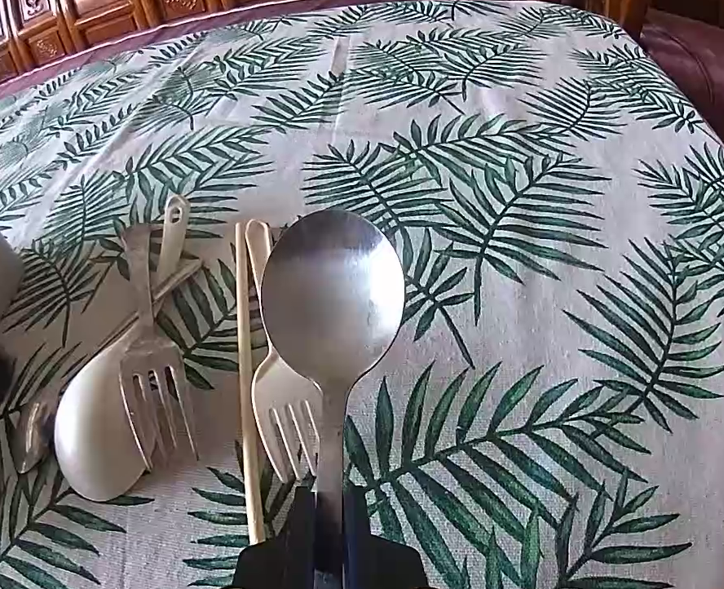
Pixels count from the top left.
Give me the depth of the spot at pixel x=704, y=580. Approximately 13cm.
The spot at pixel x=332, y=424 nearer to the lens than the spot at pixel x=361, y=161? (yes/no) yes
Is the spot at pixel x=637, y=388 or is the spot at pixel x=201, y=93 the farther one from the camera? The spot at pixel x=201, y=93 sits farther back.
Kindly provide the distance between the spot at pixel x=704, y=580 and the spot at pixel x=127, y=111. 55cm
quick q: the spot at pixel x=617, y=170 under 16cm from the cam? (yes/no) no
Let me know the depth of the spot at pixel x=127, y=111. Looks like 44cm.
